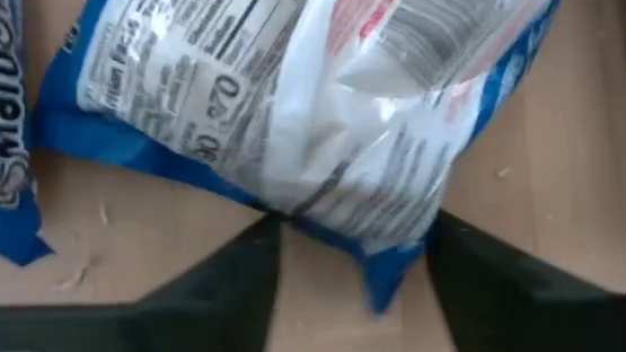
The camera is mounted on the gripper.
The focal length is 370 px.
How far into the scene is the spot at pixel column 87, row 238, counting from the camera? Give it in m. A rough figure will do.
I'd say 0.11 m.
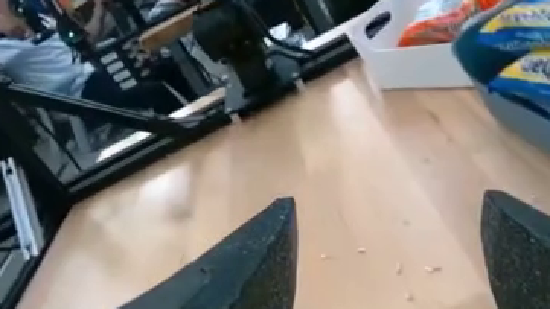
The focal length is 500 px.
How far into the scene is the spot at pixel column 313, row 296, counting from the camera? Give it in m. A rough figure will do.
I'd say 0.38 m.
